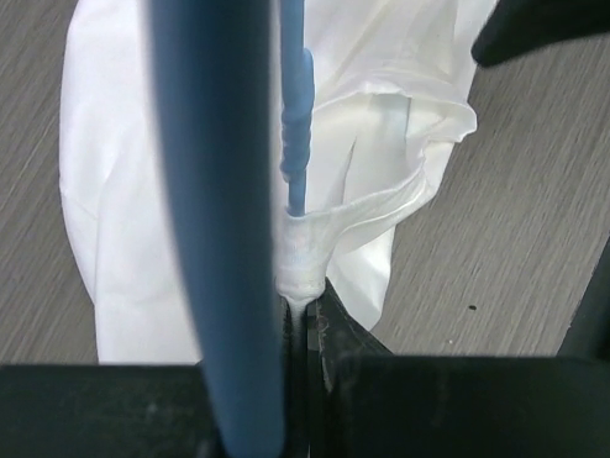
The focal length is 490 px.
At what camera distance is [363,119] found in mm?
274

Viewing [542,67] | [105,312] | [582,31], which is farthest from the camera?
[542,67]

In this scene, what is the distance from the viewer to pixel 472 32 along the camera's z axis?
289mm

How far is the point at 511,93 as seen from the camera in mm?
297

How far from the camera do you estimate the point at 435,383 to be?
0.033m

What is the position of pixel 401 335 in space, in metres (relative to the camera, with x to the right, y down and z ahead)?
(0.056, 0.061, 0.279)

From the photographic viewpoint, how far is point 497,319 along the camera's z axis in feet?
0.916

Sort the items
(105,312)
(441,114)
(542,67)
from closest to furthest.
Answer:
(105,312) → (441,114) → (542,67)

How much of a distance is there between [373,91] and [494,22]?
3.82 inches

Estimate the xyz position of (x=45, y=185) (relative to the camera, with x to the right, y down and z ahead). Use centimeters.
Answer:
(-15.7, -2.6, 29.4)

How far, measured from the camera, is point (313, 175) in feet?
0.901

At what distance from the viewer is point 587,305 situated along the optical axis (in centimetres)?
28.2

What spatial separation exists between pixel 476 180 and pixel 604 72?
0.111 m

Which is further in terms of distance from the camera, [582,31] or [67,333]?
[67,333]

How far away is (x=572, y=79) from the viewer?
0.977 feet

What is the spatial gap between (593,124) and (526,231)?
0.267ft

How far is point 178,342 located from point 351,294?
93 millimetres

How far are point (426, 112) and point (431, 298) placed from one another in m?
0.107

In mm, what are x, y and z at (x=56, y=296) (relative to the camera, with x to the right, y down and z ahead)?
(-146, 40, 285)

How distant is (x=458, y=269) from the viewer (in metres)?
0.283

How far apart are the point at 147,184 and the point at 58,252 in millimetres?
74

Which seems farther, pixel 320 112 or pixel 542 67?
pixel 542 67

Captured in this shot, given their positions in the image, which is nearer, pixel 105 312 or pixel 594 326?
pixel 105 312
